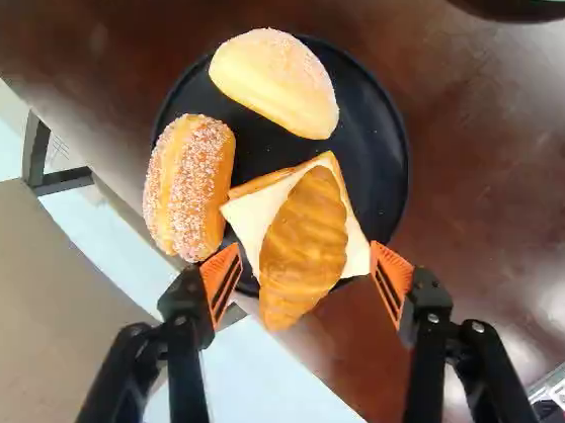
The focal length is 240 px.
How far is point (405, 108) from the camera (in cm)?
22.3
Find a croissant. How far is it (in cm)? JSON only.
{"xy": [307, 232], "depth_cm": 17.2}
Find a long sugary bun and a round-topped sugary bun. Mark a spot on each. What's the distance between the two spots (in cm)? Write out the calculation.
Long sugary bun: pixel (186, 185), depth ≈ 19.5 cm
Round-topped sugary bun: pixel (277, 80), depth ≈ 17.5 cm
Gap across the image ≈ 10.6 cm
Depth gap = 19.5 - 17.5 = 2.0 cm
Total distance = √(gap across the image² + depth gap²) = √(10.6² + 2.0²) = 10.8 cm
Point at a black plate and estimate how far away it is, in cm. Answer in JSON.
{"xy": [381, 175], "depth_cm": 22.8}
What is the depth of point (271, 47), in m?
0.172
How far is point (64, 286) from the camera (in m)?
0.374
